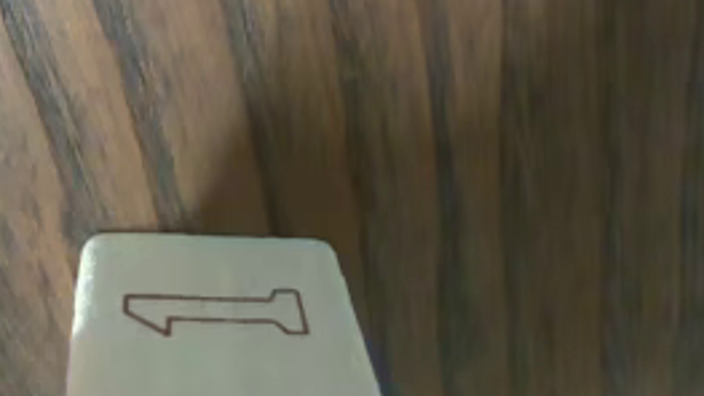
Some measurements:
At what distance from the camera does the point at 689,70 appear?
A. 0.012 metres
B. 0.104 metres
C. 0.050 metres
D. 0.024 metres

B.

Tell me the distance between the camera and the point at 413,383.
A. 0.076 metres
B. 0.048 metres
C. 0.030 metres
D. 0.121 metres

D.

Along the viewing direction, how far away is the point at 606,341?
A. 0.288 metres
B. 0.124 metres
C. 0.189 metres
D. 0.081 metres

B.

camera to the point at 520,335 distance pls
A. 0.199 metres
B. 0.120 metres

B.

